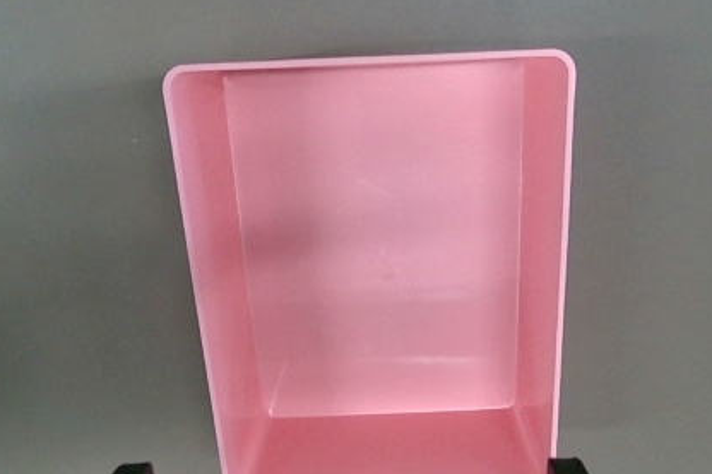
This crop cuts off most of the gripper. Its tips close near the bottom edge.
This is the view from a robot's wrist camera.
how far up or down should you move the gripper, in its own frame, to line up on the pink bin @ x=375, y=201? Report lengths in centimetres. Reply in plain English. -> The up/down offset of the pink bin @ x=375, y=201 from the tool axis, in the gripper's frame, is 4.1 cm up.
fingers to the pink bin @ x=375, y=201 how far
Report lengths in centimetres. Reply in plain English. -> The Euclidean distance from the gripper fingertips to the pink bin is 36.0 cm.
